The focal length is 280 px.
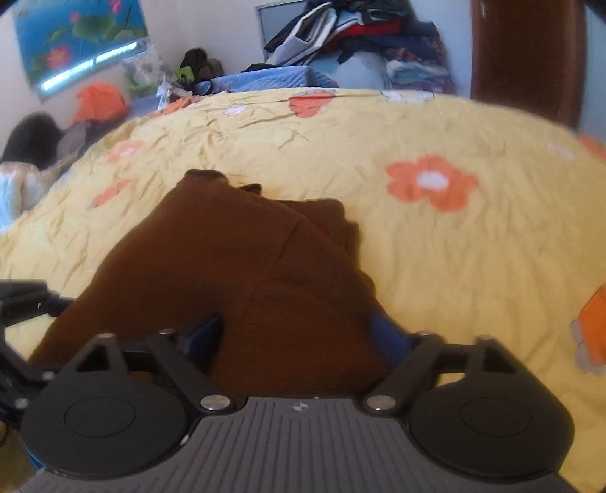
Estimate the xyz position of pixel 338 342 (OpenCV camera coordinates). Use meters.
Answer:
(0.017, 0.040, 0.123)

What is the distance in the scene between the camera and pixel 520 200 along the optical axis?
0.208 meters

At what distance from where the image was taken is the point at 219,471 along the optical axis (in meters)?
0.037

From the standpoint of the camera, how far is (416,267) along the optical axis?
0.597ft

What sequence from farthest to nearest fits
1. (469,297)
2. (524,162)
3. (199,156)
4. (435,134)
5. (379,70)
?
(379,70) → (199,156) → (435,134) → (524,162) → (469,297)

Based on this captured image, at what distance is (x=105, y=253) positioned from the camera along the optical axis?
251mm

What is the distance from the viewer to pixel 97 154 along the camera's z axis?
1.693ft

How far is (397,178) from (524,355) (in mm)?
198

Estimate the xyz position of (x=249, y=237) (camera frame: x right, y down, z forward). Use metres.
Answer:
(-0.033, -0.011, 0.180)

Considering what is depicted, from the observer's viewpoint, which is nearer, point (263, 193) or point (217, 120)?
point (263, 193)

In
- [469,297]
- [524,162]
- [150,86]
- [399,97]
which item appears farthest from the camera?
[150,86]

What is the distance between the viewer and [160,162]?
0.395 metres

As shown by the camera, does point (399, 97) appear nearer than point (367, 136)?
No

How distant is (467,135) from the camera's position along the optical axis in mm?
311

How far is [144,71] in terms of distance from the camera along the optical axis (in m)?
1.735

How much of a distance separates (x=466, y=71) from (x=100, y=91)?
2.472 m

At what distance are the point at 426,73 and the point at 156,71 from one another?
2132 millimetres

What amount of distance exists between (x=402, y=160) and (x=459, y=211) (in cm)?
9.8

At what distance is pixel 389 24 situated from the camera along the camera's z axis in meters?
1.244

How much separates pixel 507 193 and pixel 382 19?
5.642ft

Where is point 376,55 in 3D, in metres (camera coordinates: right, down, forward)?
(0.494, -1.288, 1.446)

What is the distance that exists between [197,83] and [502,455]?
124.3 centimetres

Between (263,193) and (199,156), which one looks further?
(199,156)
